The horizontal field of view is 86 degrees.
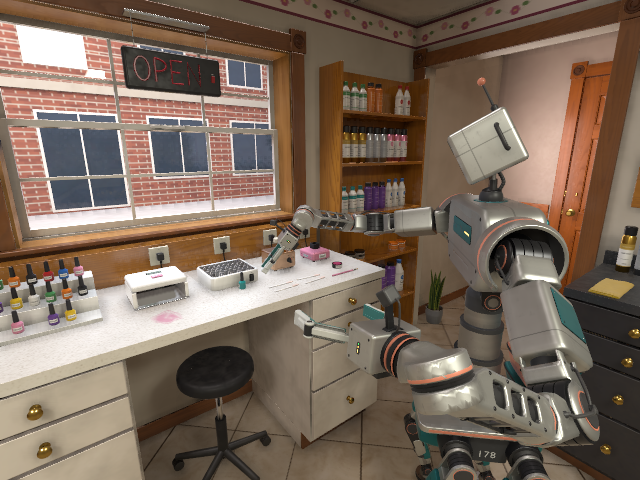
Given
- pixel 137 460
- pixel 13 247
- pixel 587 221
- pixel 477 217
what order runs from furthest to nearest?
pixel 587 221, pixel 13 247, pixel 137 460, pixel 477 217

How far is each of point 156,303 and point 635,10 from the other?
95.19 inches

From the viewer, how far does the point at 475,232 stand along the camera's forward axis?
3.254 ft

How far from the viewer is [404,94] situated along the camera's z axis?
2.35 metres

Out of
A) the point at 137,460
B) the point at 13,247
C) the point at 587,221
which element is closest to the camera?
the point at 137,460

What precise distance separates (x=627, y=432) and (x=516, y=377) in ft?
1.90

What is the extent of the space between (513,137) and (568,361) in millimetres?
609

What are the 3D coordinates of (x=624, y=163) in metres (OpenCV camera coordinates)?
(1.485, -0.373, 1.667)

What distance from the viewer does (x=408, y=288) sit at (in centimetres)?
274.5

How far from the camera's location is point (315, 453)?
1.72 metres

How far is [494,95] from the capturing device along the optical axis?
3235mm

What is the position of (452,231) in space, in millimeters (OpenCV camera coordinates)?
(488, -31, 1258)

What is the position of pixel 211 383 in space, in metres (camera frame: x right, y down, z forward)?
(-0.439, 0.580, 1.382)

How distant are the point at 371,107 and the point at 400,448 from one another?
194.6cm

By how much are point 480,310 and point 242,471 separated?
125.9cm

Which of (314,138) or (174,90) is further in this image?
(314,138)

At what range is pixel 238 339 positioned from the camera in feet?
6.70

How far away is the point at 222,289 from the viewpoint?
1.45m

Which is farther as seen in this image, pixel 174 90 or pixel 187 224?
pixel 187 224

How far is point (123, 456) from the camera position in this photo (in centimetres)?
109.8

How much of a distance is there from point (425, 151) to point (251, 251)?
1.58 metres

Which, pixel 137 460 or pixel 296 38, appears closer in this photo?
pixel 137 460

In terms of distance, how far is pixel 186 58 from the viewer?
58.78 inches
